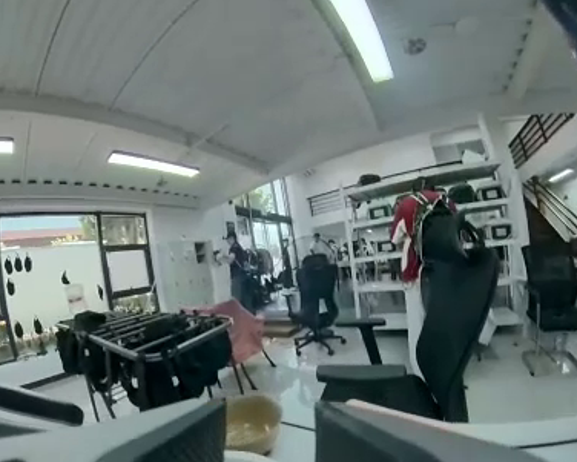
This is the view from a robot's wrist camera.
Q: Tell me the distance between the camera and the spot at pixel (189, 369). No need to be exact.
A: 59 centimeters
Q: Distance of the spot at pixel (303, 281) relative to the spot at pixel (260, 409)? No need to be exact.
A: 220 centimeters
Q: Give me the range from the camera to the spot at pixel (260, 409). No need to be exact.
A: 28 centimeters
Q: Quick one: the spot at pixel (464, 177) nearer the lens than the spot at pixel (111, 217)?
A: Yes
Q: What's the length of the vector from the spot at pixel (111, 217) to the spot at pixel (473, 333)? No need to be exact.
A: 465 centimeters
Q: how far between the spot at pixel (464, 177) and the spot at pixel (385, 118)
No need to be exact.
A: 131 centimeters
